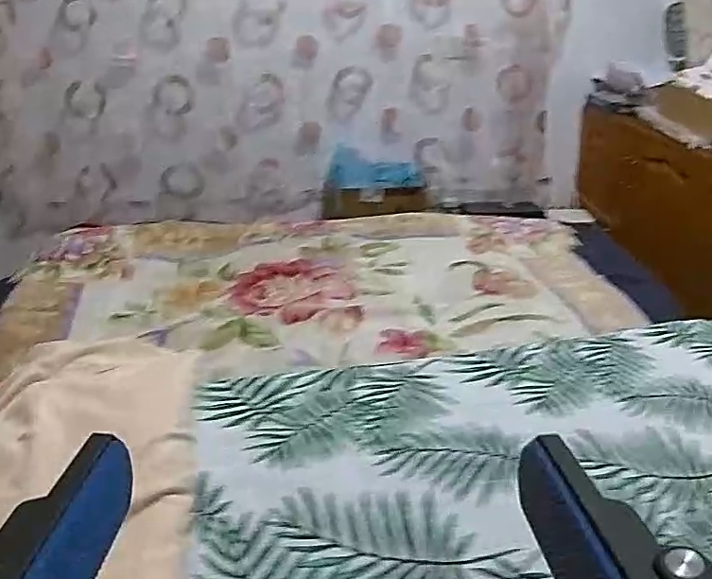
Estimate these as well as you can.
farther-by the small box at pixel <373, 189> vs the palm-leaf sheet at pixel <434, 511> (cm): 162.2
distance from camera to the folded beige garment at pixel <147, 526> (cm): 29.7
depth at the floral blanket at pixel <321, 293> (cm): 115.3
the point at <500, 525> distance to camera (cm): 32.1
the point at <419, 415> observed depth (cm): 41.2
